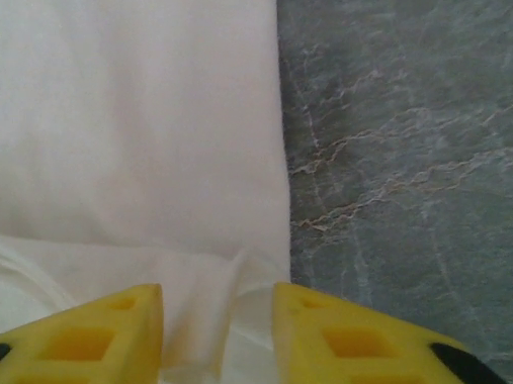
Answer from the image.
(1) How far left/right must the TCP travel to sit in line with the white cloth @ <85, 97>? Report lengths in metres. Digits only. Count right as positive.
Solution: -0.045
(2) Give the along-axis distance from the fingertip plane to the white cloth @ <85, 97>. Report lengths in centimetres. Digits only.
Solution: 5.9
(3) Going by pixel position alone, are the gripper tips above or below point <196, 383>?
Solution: above
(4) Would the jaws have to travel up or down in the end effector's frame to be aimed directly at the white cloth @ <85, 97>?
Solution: up
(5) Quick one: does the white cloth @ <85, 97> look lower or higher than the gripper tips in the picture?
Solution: higher
